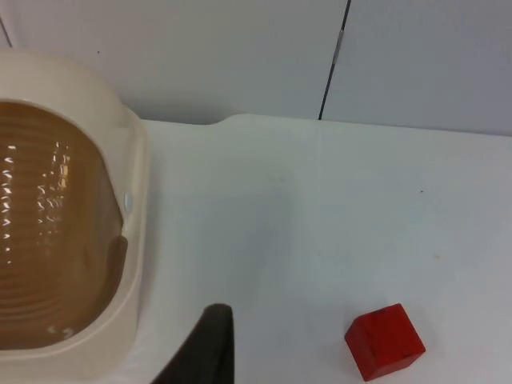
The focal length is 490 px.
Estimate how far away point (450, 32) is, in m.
0.56
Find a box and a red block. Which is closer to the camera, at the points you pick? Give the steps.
Box: at (132, 201), depth ≈ 40.1 cm
Red block: at (384, 342), depth ≈ 45.1 cm
Depths: 40.1 < 45.1
Answer: box
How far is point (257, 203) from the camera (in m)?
0.60
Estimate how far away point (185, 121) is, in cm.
70.7
